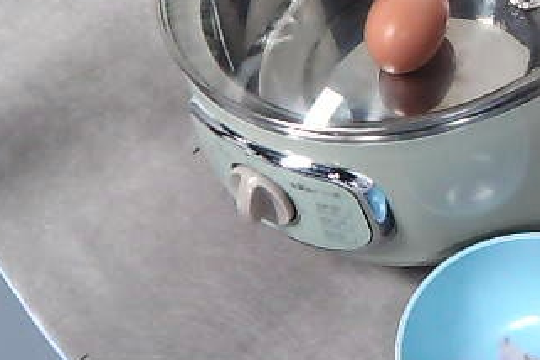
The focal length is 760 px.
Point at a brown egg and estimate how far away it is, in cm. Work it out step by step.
Pixel: (411, 7)
Edge pixels: (371, 5), (440, 40)
Size in the image = sqrt((440 - 371)^2 + (40 - 5)^2) = 77 px
True size: about 4.2 cm
Distance = focal length * true size / size in the image = 760 * 4.2 / 77 = 41.5 cm
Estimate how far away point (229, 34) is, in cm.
40.9
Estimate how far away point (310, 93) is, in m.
0.435
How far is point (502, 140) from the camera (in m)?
0.315
